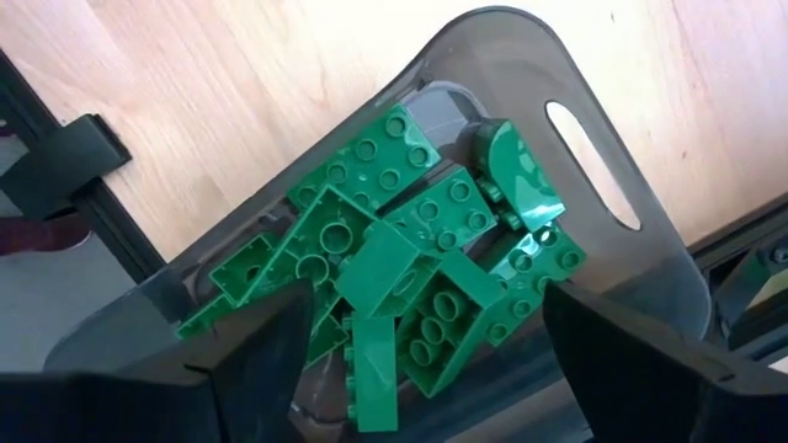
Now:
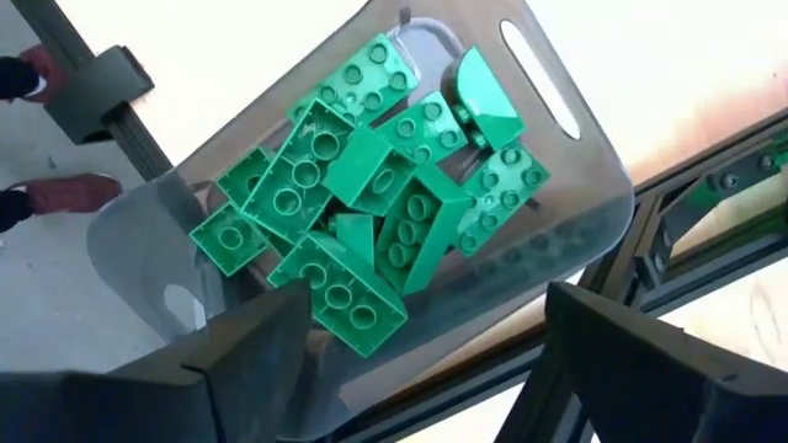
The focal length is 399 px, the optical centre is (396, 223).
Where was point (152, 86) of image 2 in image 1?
[129, 158]
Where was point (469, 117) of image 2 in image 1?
[501, 196]
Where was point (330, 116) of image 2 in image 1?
[344, 205]
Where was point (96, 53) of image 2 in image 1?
[63, 122]
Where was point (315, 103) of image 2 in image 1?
[327, 191]
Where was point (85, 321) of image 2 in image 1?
hidden
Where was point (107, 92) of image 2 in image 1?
[77, 168]
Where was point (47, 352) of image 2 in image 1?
hidden
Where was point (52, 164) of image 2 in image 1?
hidden
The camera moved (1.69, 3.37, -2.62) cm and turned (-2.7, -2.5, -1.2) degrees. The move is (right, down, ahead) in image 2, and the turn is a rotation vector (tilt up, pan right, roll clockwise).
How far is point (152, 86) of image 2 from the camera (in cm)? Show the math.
Same point in image 1: (129, 158)
Lens distortion: small
Corrected for the turn = (129, 158) rotated by (2.7, 2.5, 1.2) degrees = (153, 135)
Parallax in y = 135 - 86 = 49 px
Pixels from centre = 135 - 223 = -88 px
Depth = (focal length · move down - pixels from centre · move ahead) / parallax = (399 · 3.37 - (-88) · (-2.62)) / 49 = (1344.63 - 230.56) / 49 = 1114.07 / 49 = 22.7 cm
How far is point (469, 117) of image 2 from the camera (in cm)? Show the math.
Same point in image 1: (501, 196)
Lens distortion: small
Corrected for the turn = (501, 196) rotated by (2.7, 2.5, 1.2) degrees = (521, 179)
Parallax in y = 179 - 117 = 62 px
Pixels from centre = 179 - 223 = -44 px
Depth = (focal length · move down - pixels from centre · move ahead) / parallax = (399 · 3.37 - (-44) · (-2.62)) / 62 = (1344.63 - 115.28) / 62 = 1229.35 / 62 = 19.8 cm
